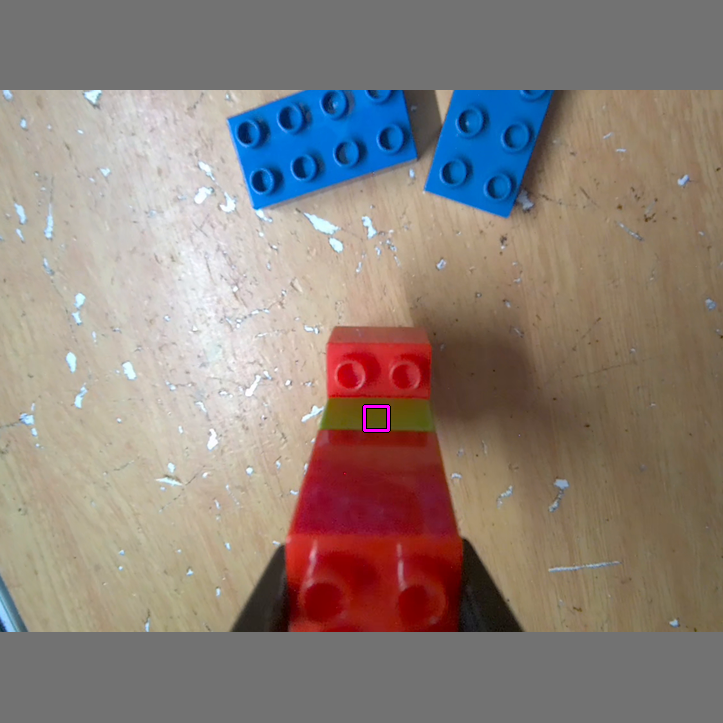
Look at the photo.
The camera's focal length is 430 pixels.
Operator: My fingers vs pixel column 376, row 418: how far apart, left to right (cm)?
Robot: Right by 0.3 centimetres
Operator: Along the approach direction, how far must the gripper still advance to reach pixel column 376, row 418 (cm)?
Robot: 3.1 centimetres
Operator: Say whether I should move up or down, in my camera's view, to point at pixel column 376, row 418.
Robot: Up
